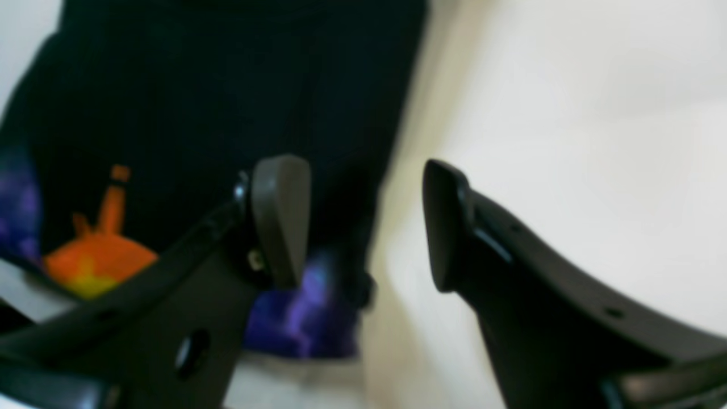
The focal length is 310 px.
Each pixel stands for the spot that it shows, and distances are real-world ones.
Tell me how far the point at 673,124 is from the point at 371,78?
0.536 feet

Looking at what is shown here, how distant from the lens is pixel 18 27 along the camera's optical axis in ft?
0.67

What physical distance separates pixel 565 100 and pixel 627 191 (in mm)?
58

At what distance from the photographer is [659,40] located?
0.17 m

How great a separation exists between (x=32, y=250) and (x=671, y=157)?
338mm

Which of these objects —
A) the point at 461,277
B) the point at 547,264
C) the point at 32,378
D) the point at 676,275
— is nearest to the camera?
the point at 32,378

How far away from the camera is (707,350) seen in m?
0.04

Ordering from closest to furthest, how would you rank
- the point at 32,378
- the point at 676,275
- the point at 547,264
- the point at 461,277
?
1. the point at 32,378
2. the point at 547,264
3. the point at 461,277
4. the point at 676,275

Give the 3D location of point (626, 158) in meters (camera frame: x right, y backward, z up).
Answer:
(0.139, -0.164, 0.025)

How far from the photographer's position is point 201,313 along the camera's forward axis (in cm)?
6.8

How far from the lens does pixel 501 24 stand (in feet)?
0.59

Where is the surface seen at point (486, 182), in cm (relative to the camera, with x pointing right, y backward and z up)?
(6.6, -16.9, 1.2)

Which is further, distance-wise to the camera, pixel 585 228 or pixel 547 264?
pixel 585 228

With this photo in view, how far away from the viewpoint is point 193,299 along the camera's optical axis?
2.57 inches

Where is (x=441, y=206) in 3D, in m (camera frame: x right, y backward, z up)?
(0.023, -0.093, 0.000)

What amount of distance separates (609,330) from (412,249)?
122 mm

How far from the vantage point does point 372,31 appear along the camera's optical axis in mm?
163

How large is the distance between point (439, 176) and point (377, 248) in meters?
0.08

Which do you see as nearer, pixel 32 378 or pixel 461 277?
pixel 32 378

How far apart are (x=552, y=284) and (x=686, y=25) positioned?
8.53 inches

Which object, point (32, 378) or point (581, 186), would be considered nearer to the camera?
point (32, 378)

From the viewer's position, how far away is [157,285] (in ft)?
0.20

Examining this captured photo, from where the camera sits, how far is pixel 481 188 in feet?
0.55
